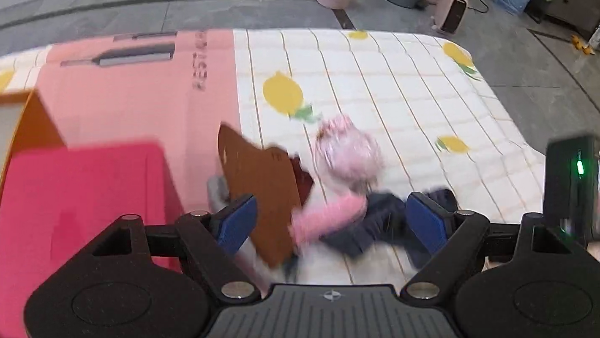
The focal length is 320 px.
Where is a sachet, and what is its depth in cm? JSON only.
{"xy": [349, 152], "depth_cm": 29.2}
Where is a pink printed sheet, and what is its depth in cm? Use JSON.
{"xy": [140, 86], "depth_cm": 31.3}
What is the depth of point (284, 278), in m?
0.220
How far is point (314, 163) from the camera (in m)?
0.311
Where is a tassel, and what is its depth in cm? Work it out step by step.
Location: (326, 217)
Endpoints: (321, 203), (335, 230)
Apparent span = √((335 − 321)² + (230 − 203)²) = 30 px
Physical span ≈ 2.6 cm
Distance = focal length × physical span / apparent span = 320 × 2.6 / 30 = 27.7 cm
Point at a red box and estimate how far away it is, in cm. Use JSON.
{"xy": [77, 209], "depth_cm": 11.7}
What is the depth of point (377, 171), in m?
0.322
